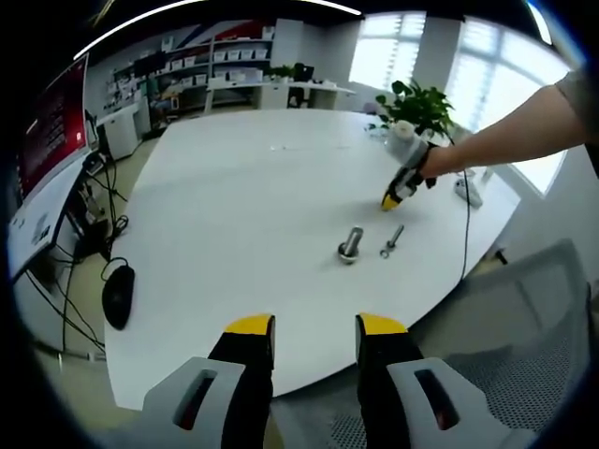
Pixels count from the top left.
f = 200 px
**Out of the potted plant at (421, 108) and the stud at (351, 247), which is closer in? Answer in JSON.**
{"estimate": "stud"}

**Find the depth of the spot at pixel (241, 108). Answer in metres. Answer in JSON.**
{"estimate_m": 3.794}

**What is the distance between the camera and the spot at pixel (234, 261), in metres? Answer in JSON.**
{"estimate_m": 0.296}

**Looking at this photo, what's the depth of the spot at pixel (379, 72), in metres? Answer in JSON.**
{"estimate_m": 2.747}

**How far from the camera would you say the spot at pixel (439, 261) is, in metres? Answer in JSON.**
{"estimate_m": 0.354}

